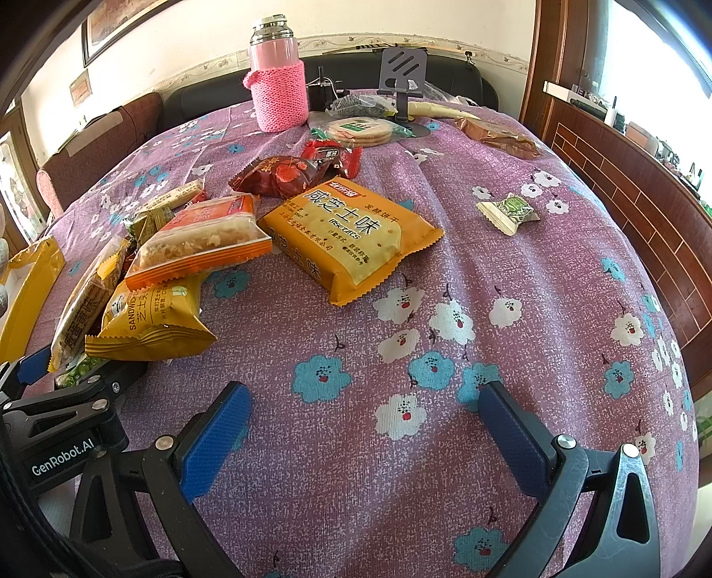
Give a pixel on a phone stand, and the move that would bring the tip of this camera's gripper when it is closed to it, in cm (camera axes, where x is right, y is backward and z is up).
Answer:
(403, 76), offset (4.3, -8.7, 28.5)

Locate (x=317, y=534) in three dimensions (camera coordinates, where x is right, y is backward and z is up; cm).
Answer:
(-1.5, -6.5, -7.3)

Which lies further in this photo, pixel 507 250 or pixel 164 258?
pixel 507 250

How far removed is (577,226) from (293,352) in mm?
189

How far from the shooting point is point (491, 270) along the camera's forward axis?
0.12 meters

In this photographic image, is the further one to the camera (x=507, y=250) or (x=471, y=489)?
(x=507, y=250)

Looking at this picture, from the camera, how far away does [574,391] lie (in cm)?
8.5

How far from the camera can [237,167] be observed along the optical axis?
0.21 m

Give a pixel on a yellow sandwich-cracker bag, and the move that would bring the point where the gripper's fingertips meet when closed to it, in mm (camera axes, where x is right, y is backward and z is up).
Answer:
(147,320), offset (-78, 53, 31)

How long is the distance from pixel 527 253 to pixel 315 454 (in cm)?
14.3

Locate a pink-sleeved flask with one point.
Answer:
(278, 85)

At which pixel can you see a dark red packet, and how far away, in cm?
(281, 174), 16.1 cm

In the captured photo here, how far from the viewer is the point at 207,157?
23.6 centimetres

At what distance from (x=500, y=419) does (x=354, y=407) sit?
0.166ft

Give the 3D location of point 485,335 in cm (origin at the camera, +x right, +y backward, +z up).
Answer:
(5.1, -10.4, -1.2)

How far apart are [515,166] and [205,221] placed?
227 millimetres

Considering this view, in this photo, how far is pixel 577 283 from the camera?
0.12 meters

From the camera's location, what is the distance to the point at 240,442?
84 millimetres

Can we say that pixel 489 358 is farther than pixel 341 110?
No

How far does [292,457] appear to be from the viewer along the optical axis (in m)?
0.08

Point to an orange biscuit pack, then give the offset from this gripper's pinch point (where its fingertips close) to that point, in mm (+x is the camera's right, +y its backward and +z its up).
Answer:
(352,231), offset (-6, 4, 71)

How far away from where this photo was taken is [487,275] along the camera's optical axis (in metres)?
0.12

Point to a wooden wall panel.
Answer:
(623, 178)
